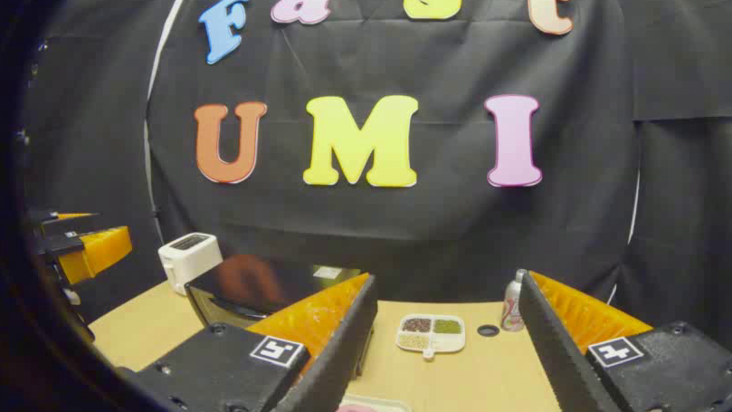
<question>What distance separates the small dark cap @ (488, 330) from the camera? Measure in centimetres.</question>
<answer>61.3 centimetres</answer>
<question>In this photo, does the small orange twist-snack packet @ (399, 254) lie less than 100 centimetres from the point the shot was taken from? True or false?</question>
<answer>no small orange twist-snack packet in this image</answer>
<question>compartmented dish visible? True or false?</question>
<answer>true</answer>
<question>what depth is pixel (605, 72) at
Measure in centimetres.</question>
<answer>56.7 centimetres</answer>
